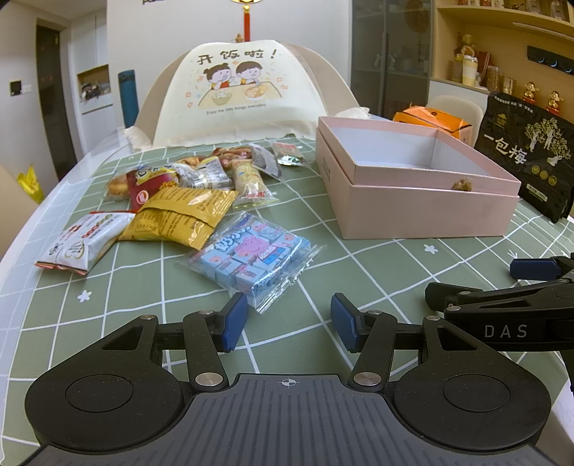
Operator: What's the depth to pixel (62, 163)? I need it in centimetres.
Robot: 239 centimetres from the camera.
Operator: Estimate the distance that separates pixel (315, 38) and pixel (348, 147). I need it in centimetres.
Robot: Around 183 centimetres, point to point.
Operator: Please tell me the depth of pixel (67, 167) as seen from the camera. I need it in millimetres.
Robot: Maybe 2540 millimetres.
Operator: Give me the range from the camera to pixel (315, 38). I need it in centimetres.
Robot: About 160 centimetres.
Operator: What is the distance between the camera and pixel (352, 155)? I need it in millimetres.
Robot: It's about 378 millimetres away.
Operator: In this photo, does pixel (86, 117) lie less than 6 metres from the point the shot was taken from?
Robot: Yes
